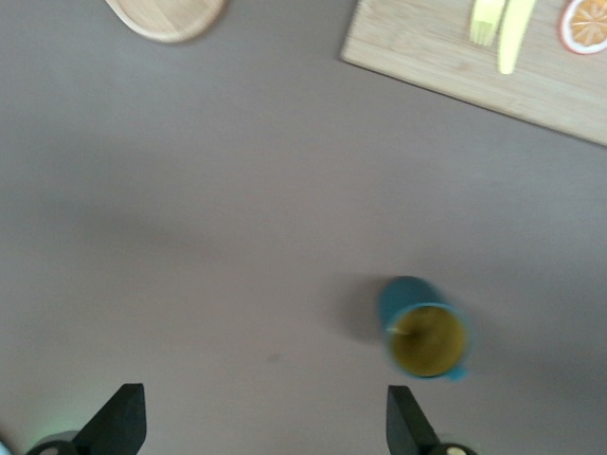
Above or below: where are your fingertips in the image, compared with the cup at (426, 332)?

Below

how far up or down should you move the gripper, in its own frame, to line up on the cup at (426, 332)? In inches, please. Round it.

down: 2

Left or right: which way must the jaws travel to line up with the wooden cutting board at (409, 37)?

right

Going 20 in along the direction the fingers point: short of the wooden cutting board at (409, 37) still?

No

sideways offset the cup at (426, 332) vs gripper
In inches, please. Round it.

right: 6

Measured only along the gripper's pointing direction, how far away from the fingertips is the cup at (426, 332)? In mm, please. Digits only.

300

